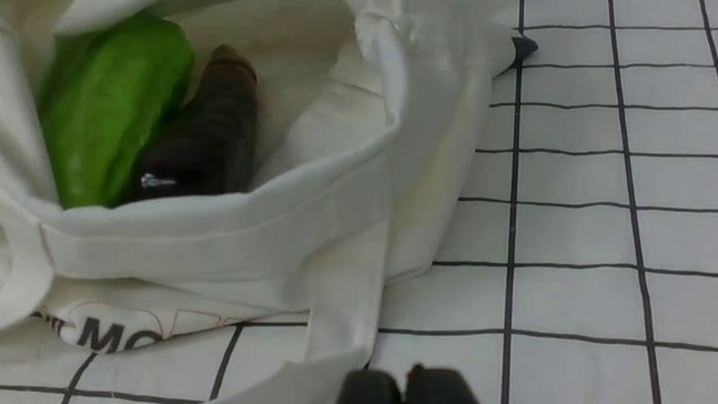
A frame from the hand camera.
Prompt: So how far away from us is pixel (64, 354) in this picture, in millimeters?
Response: I'd say 330 millimeters.

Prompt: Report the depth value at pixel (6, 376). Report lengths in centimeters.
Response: It's roughly 32.2 centimeters from the lens.

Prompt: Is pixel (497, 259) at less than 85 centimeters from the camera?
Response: Yes

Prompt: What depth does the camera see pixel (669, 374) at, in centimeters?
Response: 31.6 centimeters, roughly.

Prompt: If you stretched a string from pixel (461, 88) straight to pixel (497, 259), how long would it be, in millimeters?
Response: About 63 millimeters apart.

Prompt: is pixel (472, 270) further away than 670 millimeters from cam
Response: No

